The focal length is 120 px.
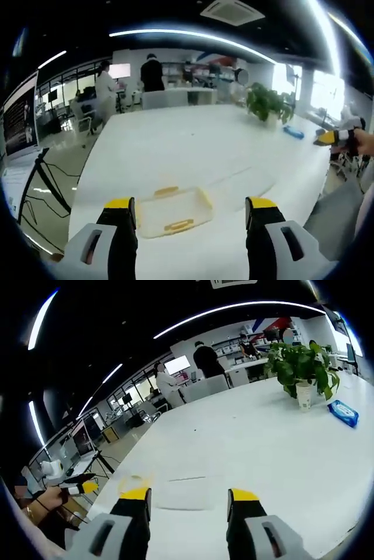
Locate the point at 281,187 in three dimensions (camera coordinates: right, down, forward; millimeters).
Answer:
(290, 147, 299)

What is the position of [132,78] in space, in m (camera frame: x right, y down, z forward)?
(-1.867, -1.986, 3.318)

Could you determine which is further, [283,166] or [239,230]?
[283,166]

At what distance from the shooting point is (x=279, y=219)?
56 mm

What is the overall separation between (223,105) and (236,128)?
65.6 cm

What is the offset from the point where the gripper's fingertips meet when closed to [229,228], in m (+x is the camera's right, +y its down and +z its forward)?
(0.085, 0.138, 0.085)

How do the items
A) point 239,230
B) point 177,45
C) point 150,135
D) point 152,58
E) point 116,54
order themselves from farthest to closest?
point 177,45 > point 116,54 > point 152,58 > point 150,135 > point 239,230

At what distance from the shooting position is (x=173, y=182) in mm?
337

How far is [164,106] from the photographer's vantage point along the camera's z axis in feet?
3.565

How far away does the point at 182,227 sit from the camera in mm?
201

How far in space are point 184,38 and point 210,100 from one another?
8.442 ft

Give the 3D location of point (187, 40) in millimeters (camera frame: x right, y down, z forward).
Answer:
(-94, -3487, 3276)

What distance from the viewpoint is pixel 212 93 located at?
2883mm

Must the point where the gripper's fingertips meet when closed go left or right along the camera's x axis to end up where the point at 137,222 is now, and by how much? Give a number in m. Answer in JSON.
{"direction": "left", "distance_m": 0.114}

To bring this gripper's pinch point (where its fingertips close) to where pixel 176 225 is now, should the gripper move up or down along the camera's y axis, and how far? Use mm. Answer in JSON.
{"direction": "down", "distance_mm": 108}

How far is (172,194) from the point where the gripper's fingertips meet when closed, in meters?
0.201

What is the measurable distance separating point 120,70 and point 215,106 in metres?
2.170

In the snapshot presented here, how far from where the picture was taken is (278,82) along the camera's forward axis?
149.91 inches

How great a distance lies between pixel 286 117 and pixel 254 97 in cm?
30.2

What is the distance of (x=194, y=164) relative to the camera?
409 millimetres

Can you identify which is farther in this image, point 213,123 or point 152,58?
point 152,58

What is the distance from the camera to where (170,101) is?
109.2 cm

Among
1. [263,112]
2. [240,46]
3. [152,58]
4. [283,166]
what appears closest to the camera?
[283,166]

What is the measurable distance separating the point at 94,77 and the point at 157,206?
4692 mm

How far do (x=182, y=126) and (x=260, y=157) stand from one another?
446mm

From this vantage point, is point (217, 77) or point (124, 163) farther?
point (217, 77)

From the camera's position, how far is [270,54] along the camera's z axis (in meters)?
3.260
